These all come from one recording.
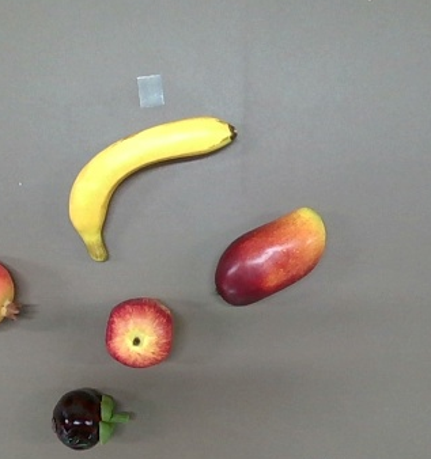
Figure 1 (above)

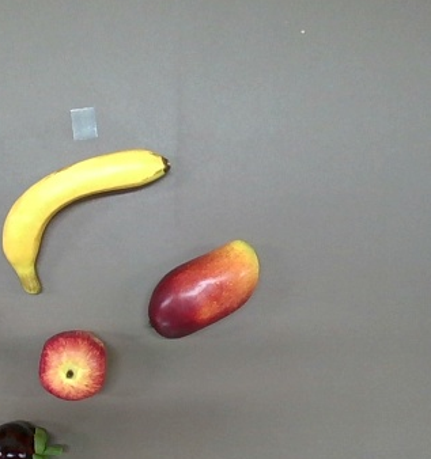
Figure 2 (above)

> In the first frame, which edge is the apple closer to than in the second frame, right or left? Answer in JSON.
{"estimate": "right"}
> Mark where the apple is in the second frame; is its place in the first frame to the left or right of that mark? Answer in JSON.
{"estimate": "right"}
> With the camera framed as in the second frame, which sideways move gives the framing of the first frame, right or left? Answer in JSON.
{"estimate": "left"}
